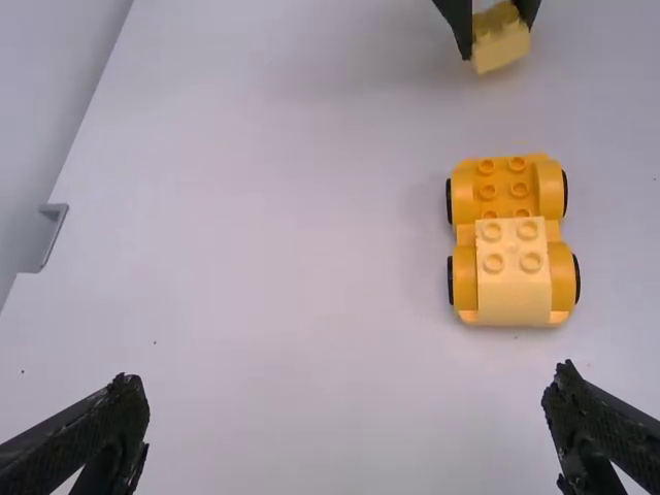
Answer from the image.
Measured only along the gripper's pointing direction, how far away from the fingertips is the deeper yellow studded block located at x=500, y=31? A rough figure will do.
Approximately 8 in.
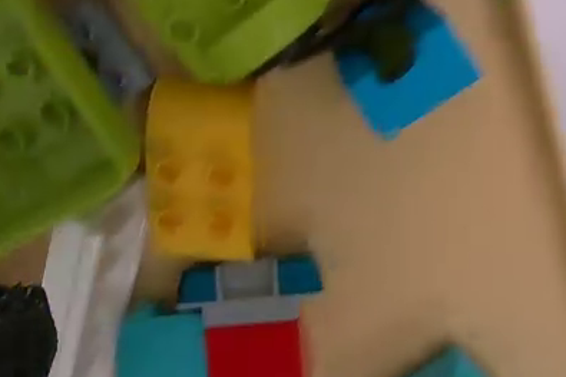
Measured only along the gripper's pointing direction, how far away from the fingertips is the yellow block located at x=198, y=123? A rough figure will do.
Approximately 3 in.
